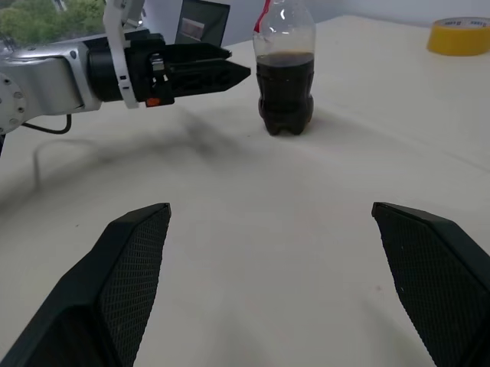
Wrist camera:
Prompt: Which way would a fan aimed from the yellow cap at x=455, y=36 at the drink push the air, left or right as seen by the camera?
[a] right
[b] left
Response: b

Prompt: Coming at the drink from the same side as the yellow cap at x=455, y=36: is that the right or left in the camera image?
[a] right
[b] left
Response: a

